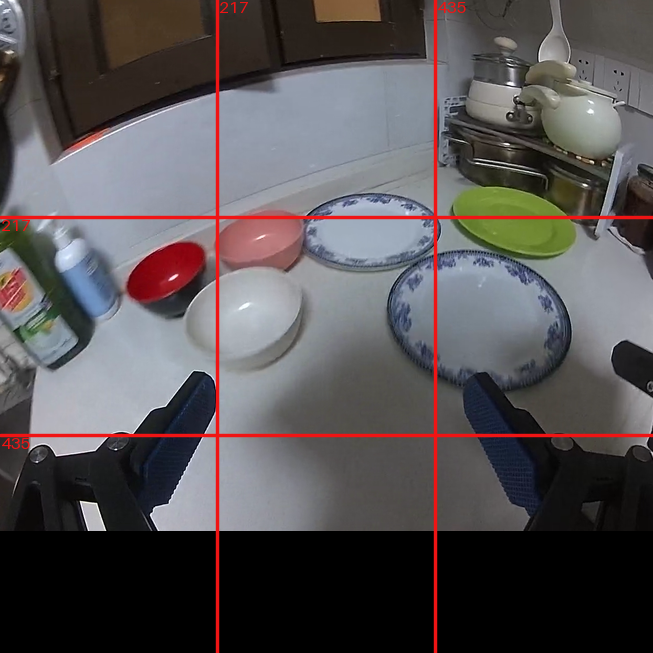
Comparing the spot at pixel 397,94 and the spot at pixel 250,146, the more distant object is the spot at pixel 397,94.
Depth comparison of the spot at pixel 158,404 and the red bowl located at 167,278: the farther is the red bowl located at 167,278.
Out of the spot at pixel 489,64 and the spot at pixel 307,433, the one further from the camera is the spot at pixel 489,64.
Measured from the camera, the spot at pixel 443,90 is 0.594 m away.
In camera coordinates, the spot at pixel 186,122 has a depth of 0.401 m.
